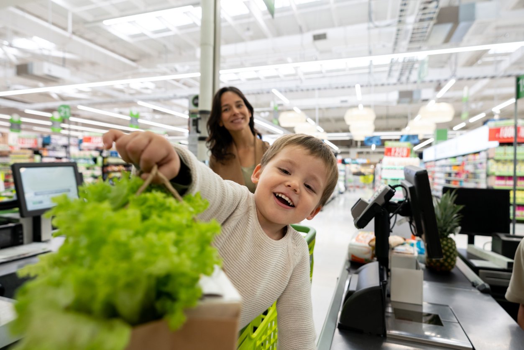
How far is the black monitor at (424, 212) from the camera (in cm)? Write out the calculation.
Endpoints: (412, 165), (431, 258)
Physical span ≈ 39.6 cm
Span in pixels = √((431 - 412)² + (258 - 165)²) = 95 px
Focal length ≈ 310 px
Depth = focal length · physical span / span in pixels = 310 · 39.6 / 95 = 129.2 cm
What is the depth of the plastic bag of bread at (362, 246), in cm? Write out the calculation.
Endpoints: (361, 231), (361, 264)
Physical span ≈ 20.9 cm
Span in pixels = 264 - 231 = 33 px
Depth = focal length · physical span / span in pixels = 310 · 20.9 / 33 = 196.3 cm
